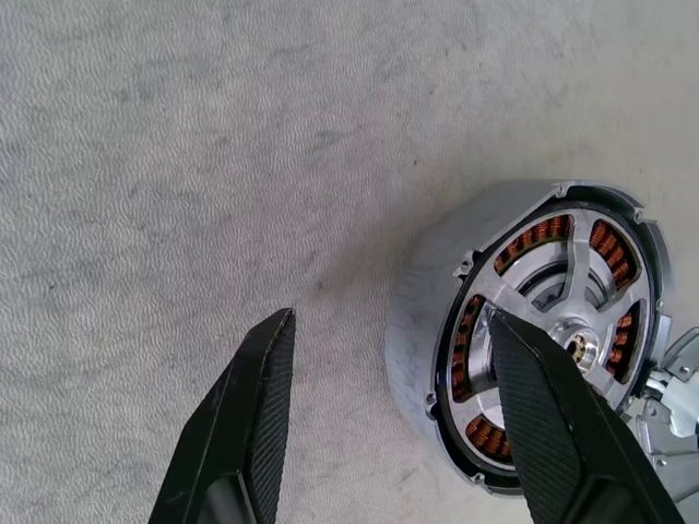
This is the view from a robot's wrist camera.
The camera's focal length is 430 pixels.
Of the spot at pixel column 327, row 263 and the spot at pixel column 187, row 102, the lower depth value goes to the spot at pixel column 187, row 102.
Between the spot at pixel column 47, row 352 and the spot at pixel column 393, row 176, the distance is 9 cm.
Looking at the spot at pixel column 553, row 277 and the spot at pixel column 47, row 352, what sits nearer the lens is the spot at pixel column 47, row 352.
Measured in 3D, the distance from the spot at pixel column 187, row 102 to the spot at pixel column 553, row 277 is 10 cm.
